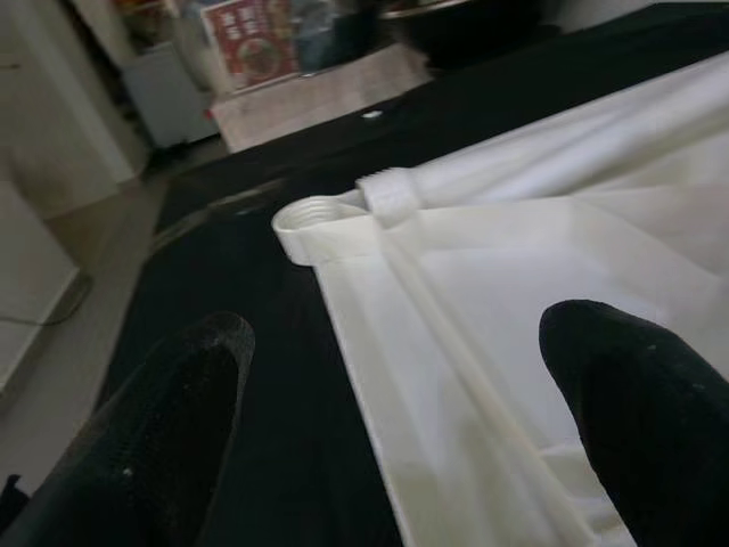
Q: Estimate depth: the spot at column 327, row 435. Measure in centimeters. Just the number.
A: 22.1
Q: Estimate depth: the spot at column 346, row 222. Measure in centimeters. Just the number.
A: 33.2
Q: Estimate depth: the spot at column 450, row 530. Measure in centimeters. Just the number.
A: 17.1
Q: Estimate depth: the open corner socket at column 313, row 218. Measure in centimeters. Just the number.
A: 35.5
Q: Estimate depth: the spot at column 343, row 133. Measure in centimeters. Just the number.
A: 61.2
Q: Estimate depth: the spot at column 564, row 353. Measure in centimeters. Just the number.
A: 9.0
